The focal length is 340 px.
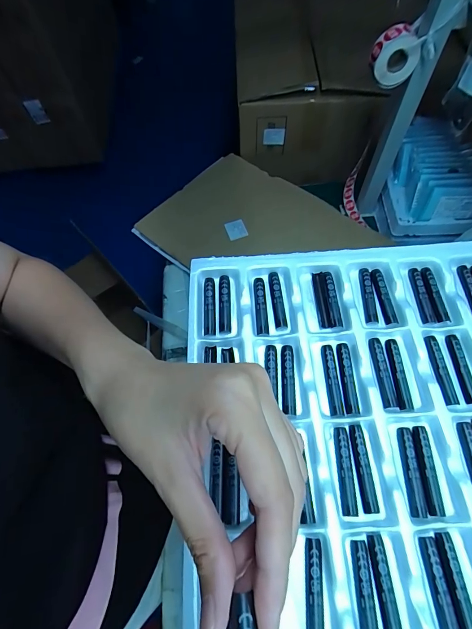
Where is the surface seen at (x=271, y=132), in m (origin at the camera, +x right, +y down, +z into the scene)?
(0.085, -0.440, 0.822)

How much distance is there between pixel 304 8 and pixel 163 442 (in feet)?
4.58

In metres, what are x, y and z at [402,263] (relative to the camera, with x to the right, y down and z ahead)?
(0.150, -0.046, 0.307)

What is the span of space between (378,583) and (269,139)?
0.87 m

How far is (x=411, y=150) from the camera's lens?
0.69m

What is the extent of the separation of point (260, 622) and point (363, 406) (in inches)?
6.21

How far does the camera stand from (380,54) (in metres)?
0.48

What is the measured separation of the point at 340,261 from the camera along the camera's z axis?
0.31 meters

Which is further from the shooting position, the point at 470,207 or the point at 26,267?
the point at 470,207

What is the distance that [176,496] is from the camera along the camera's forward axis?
148 mm

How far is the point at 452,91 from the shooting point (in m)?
0.46

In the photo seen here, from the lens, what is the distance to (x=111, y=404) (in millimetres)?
174

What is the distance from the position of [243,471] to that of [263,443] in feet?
0.04

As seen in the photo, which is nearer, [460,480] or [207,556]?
[207,556]

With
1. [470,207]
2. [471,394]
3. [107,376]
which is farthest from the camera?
[470,207]

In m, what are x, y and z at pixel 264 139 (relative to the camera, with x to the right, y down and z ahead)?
(0.072, -0.433, 0.844)

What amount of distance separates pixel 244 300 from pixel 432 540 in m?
0.21

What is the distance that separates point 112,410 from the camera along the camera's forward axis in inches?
6.76

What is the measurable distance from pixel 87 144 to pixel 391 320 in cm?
183.0

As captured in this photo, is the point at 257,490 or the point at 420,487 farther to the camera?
the point at 420,487

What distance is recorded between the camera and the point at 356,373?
0.26 metres

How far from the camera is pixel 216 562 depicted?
0.439 feet

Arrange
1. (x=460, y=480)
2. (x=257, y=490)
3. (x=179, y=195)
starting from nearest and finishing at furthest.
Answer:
(x=257, y=490)
(x=460, y=480)
(x=179, y=195)
